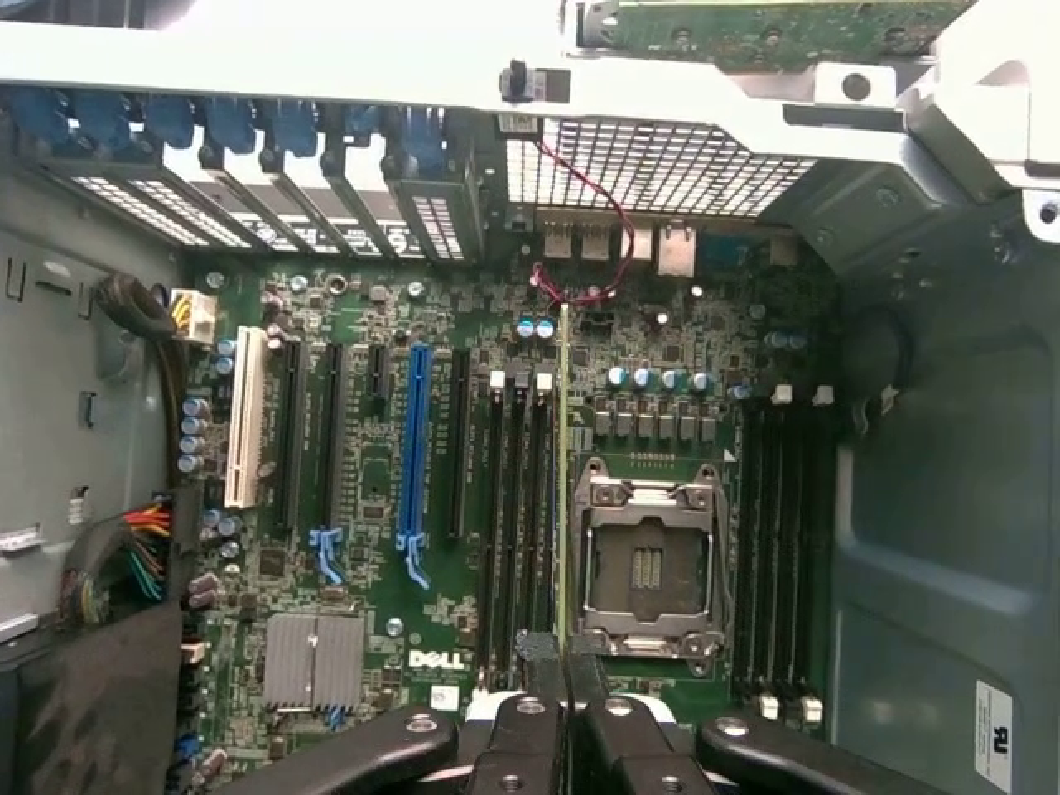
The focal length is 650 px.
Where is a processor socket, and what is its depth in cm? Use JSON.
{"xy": [648, 557], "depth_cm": 31.5}
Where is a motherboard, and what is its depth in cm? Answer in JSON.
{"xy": [365, 547], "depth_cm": 31.5}
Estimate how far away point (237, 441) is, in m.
0.305
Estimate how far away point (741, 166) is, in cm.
23.7
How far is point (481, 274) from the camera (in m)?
0.324
